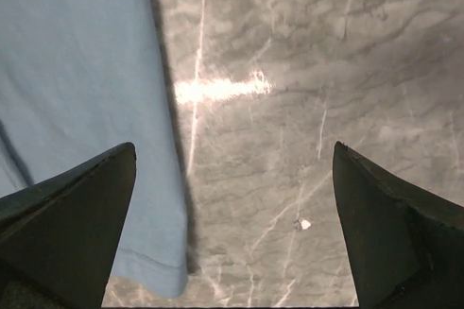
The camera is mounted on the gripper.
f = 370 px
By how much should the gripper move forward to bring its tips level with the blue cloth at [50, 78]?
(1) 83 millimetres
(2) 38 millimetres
(1)
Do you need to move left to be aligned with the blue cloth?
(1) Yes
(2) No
(1)
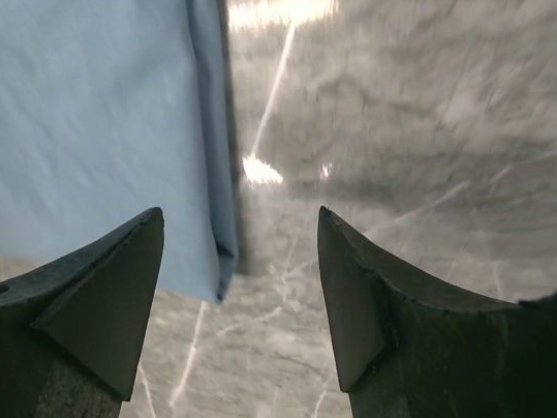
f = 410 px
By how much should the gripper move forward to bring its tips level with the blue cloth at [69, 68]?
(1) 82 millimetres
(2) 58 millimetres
(1)
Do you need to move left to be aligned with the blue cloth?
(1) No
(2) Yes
(2)
